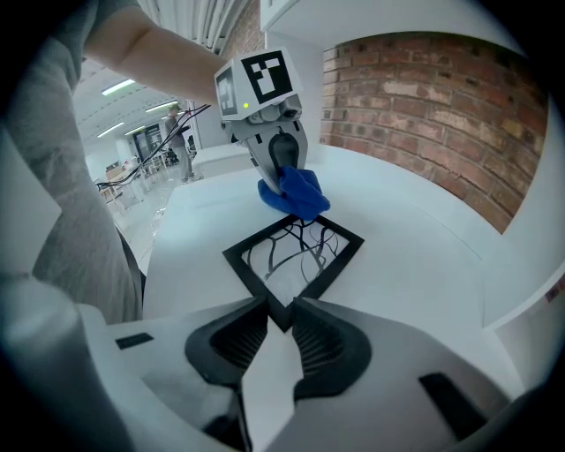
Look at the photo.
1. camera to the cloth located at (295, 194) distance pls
168mm
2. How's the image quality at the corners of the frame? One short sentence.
The corners are dark and vignetted, with wide-angle lens distortion.
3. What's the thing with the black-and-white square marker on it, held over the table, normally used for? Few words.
Gripping and picking up objects
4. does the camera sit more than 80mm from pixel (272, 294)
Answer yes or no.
yes
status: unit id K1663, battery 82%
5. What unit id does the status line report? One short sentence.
The reported unit id is K1663.
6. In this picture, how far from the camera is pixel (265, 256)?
155mm
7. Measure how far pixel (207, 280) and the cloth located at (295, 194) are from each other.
147mm
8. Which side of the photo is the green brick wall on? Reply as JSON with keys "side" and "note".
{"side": "right", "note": "the brick wall is reddish-brown, not green"}
